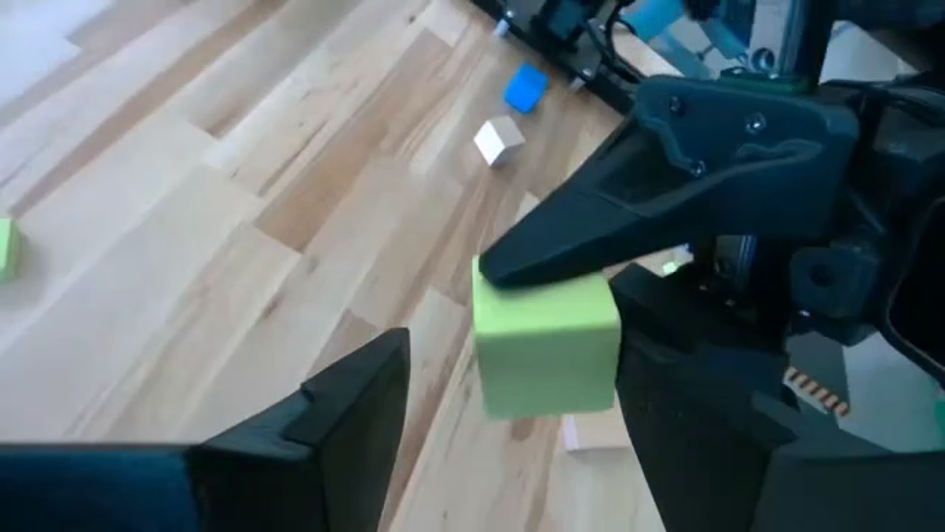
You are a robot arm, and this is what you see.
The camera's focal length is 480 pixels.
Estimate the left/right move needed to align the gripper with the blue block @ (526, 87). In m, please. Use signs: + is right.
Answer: 0.040
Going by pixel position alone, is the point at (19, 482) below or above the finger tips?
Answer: below
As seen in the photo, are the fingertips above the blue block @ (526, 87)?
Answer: no
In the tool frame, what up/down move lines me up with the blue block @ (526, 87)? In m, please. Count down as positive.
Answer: -0.064
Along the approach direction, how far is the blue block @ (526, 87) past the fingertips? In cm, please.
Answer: 43.1
